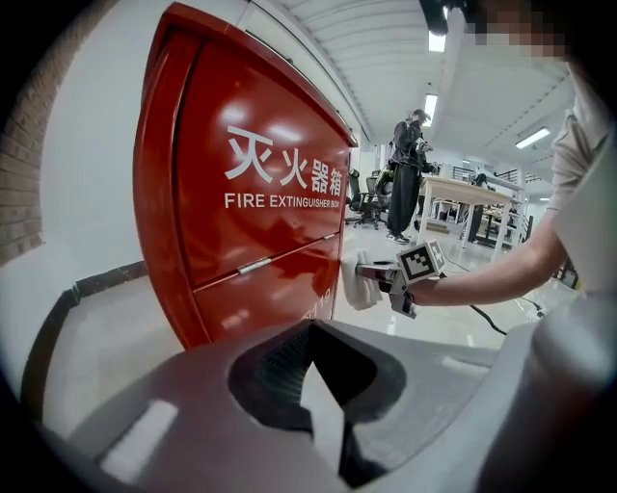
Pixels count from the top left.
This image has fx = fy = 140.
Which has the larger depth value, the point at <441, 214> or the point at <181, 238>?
The point at <441, 214>
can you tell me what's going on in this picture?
someone is holding a gripper device with a white cloth against a red fire extinguisher box, while another person stands near a table in the background of a bright room.
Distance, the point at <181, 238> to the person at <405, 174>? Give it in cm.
188 cm
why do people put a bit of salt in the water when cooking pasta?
it seasons the pasta as it cooks so it tastes better.
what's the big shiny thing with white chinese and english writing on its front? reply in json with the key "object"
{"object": "fire extinguisher box"}
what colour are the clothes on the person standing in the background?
mostly black
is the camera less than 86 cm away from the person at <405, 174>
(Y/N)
N
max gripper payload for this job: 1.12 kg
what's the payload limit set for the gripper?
the gripper's payload limit is 1.12 kg.
